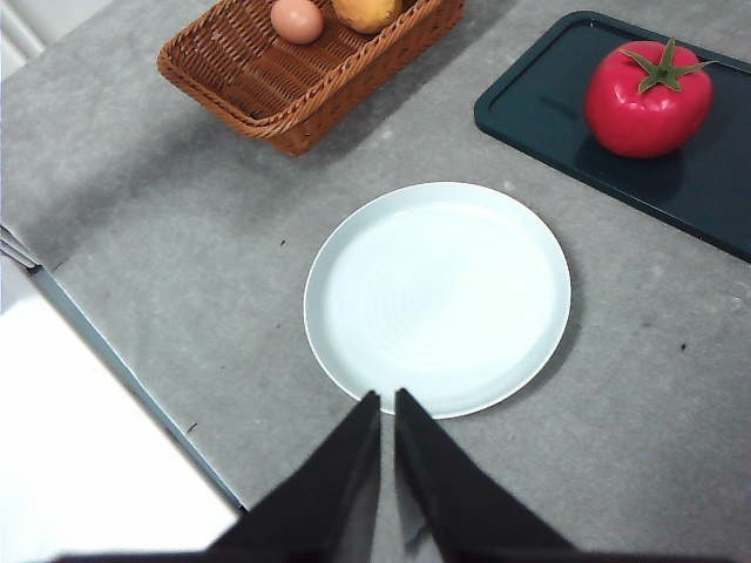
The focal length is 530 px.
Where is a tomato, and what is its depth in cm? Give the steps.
Position in the image: (648, 100)
Endpoints: (645, 41), (651, 156)
Size in the image = sqrt((651 - 645)**2 + (156 - 41)**2) = 115 px
Real size ~ 7.9 cm
Distance = focal length * real size / size in the image = 530 * 7.9 / 115 = 36.4 cm
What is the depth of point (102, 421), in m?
0.395
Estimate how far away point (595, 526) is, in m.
0.294
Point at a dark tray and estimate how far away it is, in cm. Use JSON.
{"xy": [695, 188], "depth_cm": 37.7}
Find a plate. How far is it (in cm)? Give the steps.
Position in the image: (439, 286)
Endpoints: (304, 300), (569, 300)
Size in the image = 569 - 304 = 265 px
Real size ~ 18.4 cm
Distance = focal length * real size / size in the image = 530 * 18.4 / 265 = 36.8 cm
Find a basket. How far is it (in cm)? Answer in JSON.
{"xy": [277, 90], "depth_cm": 52.1}
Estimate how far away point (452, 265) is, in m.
0.390
